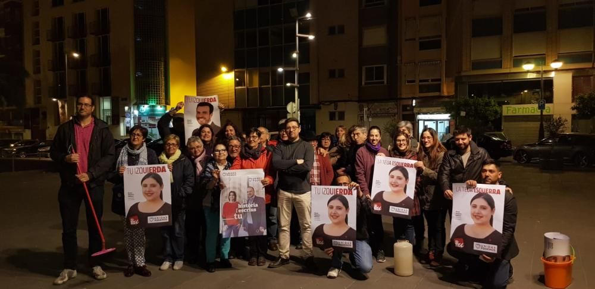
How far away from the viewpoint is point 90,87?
1666 inches

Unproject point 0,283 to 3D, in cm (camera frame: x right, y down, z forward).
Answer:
(-384, 181, 533)

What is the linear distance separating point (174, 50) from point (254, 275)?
36758mm

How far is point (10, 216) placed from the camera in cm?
946

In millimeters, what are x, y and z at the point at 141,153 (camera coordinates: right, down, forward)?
(-2109, 125, 5574)

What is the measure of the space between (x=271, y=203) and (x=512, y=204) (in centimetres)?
316

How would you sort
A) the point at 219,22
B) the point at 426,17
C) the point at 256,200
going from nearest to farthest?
the point at 256,200, the point at 426,17, the point at 219,22

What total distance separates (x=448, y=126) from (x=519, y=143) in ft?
15.3

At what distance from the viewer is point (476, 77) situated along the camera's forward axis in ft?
94.5

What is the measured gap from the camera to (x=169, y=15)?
38938 mm

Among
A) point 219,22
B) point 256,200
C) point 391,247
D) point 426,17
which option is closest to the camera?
point 256,200

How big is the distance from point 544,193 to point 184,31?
36.0m

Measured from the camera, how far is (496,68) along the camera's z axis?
28.3m

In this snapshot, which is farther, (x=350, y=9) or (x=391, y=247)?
(x=350, y=9)

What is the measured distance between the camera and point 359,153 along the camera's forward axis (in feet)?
19.4

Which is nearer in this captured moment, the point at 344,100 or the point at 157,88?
the point at 344,100

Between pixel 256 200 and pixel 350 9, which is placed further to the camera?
pixel 350 9

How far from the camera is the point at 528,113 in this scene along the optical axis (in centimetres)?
2731

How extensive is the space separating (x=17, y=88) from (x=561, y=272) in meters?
31.4

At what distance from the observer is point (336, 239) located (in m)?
5.20

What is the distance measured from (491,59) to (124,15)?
106 feet

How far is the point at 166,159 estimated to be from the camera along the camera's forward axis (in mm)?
5707

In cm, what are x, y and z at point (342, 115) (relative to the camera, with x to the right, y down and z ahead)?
(359, -236, 3291)
